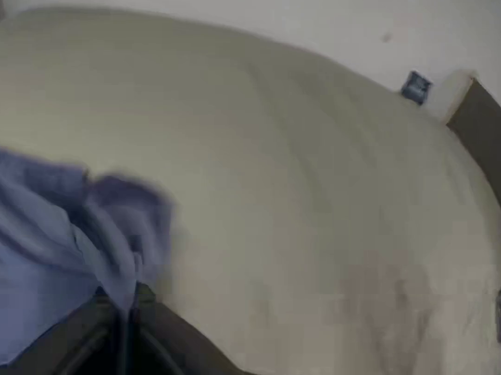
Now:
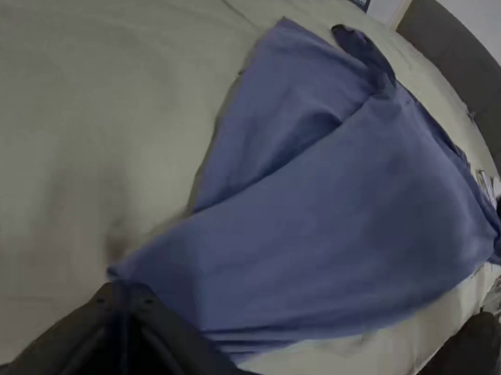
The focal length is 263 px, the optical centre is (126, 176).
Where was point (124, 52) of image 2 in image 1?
[237, 302]
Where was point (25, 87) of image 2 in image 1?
hidden
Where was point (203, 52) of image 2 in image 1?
[299, 292]
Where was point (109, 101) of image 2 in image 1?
hidden
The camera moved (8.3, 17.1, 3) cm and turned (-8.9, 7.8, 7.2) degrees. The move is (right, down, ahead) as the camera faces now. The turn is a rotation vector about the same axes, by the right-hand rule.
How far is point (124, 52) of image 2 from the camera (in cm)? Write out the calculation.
Same point in image 1: (237, 302)
Lens distortion: too large to triangulate
Depth: about 20.3 cm
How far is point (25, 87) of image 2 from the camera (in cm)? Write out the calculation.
Same point in image 1: hidden, so can't triangulate
Depth: about 17.6 cm
